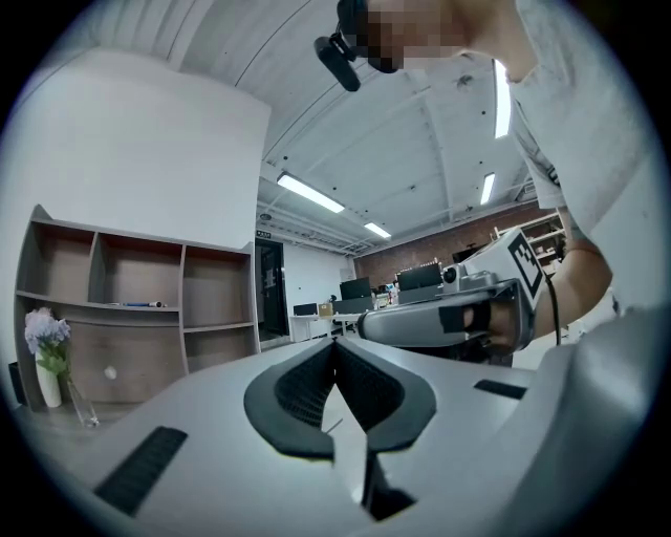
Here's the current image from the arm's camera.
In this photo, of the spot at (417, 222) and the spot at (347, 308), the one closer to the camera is the spot at (347, 308).
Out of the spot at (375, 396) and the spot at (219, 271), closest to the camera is the spot at (375, 396).
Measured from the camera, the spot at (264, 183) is 2.11 meters away.
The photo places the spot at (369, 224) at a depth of 3.52 meters.
